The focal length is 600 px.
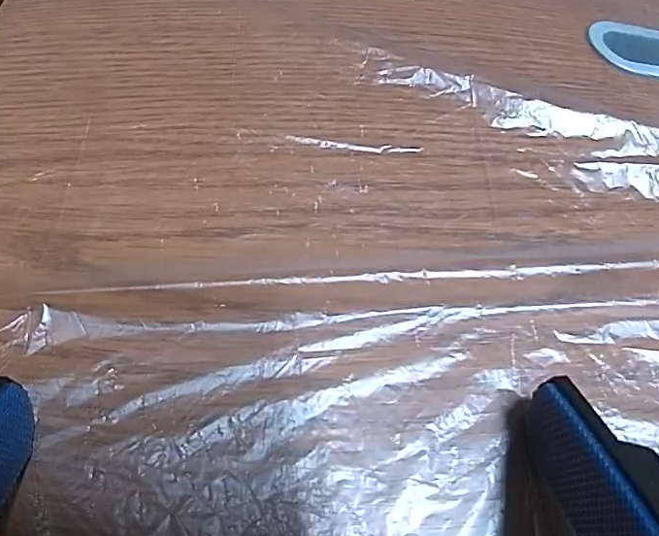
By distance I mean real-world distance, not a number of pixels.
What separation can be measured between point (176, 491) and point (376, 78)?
12.4 centimetres

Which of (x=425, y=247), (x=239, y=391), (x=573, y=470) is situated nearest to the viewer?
(x=573, y=470)

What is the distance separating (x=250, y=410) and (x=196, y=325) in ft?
0.073

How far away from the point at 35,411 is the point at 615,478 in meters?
0.108

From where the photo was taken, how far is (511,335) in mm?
128

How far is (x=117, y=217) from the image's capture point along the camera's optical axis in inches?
5.40

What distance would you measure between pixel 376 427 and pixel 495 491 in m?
0.027

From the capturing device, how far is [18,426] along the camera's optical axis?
0.099m

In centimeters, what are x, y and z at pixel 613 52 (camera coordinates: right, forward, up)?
(10.4, 18.8, 7.5)

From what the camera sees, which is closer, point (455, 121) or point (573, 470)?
point (573, 470)

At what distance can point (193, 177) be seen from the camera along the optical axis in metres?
0.145

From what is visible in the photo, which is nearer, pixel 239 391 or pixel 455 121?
pixel 239 391

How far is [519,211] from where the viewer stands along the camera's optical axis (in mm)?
147

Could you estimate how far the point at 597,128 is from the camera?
0.166m

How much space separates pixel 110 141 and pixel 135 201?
0.023 m

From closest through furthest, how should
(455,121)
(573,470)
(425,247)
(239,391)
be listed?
(573,470), (239,391), (425,247), (455,121)

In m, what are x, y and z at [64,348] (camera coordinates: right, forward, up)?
(-0.056, 0.119, -0.018)

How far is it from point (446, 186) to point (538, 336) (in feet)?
0.147

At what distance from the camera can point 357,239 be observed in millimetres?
139

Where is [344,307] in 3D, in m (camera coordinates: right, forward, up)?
(0.003, 0.129, -0.008)

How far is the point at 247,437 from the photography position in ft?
0.367

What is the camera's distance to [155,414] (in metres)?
0.113

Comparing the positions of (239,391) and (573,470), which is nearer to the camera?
(573,470)
